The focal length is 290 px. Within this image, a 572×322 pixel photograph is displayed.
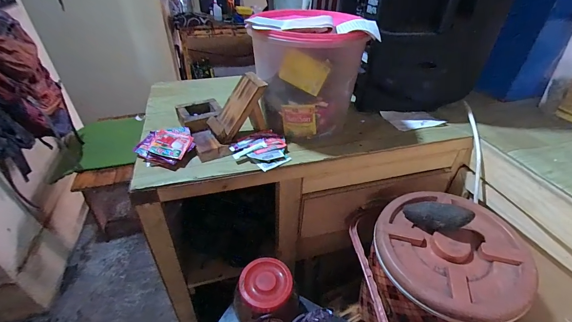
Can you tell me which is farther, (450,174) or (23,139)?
(23,139)

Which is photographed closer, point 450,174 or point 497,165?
point 497,165

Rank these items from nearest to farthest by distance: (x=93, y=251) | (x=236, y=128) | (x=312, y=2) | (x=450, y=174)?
(x=236, y=128) → (x=450, y=174) → (x=312, y=2) → (x=93, y=251)

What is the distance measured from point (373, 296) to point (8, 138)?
1.455 m

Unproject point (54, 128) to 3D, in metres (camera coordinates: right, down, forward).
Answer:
(-1.072, -0.152, 1.322)

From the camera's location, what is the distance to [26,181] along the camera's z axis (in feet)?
4.122

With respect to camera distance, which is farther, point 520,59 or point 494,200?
point 520,59

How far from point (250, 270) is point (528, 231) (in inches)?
22.94

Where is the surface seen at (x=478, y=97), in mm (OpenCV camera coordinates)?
(565, -186, 836)

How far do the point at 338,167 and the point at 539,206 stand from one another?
1.305 ft

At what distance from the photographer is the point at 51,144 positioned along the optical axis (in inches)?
53.41

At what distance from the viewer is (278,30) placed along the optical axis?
517 mm

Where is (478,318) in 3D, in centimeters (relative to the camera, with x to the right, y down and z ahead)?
(29.8, 24.4, 44.1)

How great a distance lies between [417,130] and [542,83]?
16.02 inches

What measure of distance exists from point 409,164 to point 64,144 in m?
1.628

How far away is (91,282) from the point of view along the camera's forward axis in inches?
51.02

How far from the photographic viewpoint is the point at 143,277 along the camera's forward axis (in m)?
1.447

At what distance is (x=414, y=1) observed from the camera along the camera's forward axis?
2.010 ft

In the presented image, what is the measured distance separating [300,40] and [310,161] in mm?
238

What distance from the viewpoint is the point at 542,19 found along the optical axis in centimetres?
70.6

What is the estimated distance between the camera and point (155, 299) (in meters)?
1.338

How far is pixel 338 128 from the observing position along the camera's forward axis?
2.220ft

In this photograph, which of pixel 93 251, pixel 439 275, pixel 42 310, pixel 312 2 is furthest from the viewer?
pixel 93 251
